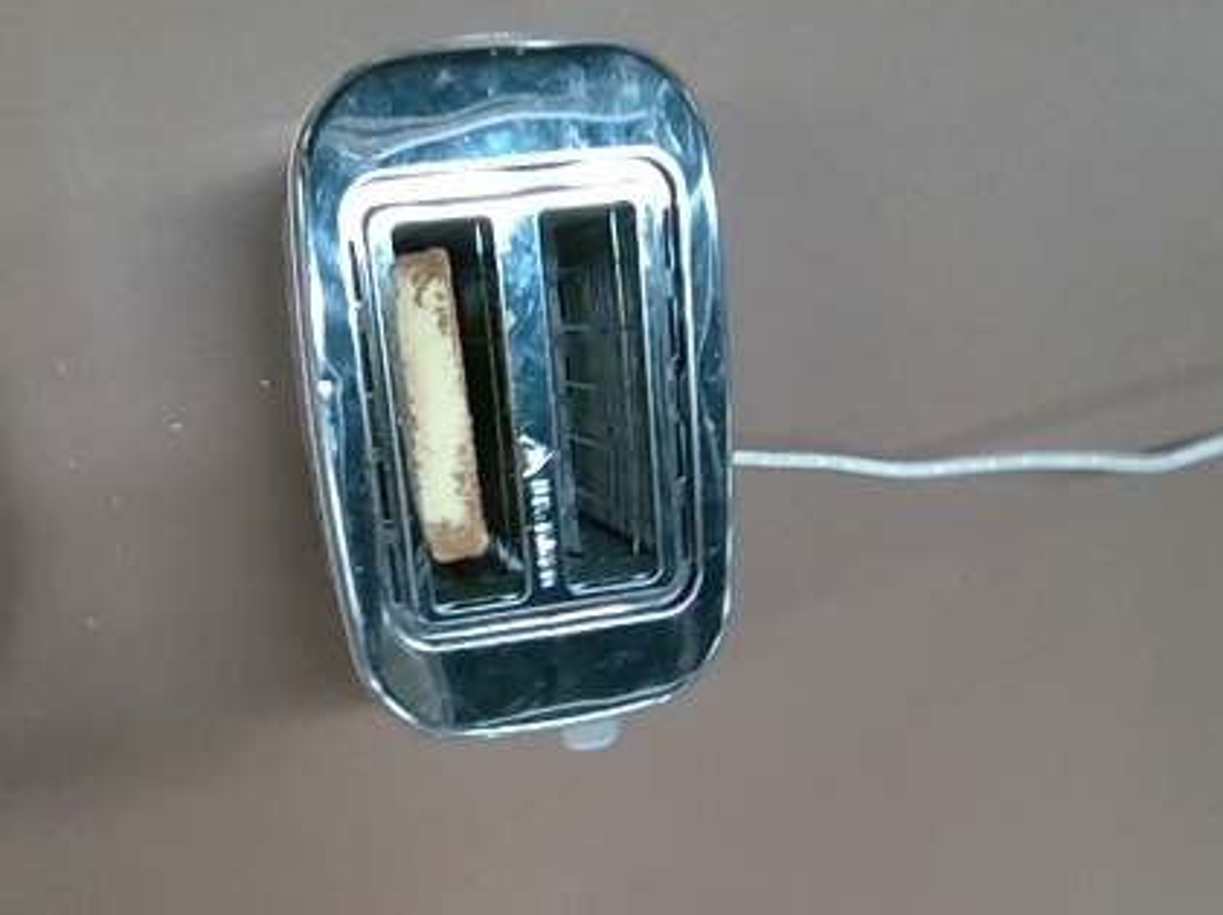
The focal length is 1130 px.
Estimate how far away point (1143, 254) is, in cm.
62.8
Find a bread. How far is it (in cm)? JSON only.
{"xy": [445, 399], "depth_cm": 40.8}
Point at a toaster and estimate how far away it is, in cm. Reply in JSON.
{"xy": [506, 660], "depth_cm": 42.5}
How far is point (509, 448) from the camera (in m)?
0.417
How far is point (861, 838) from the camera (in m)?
0.689
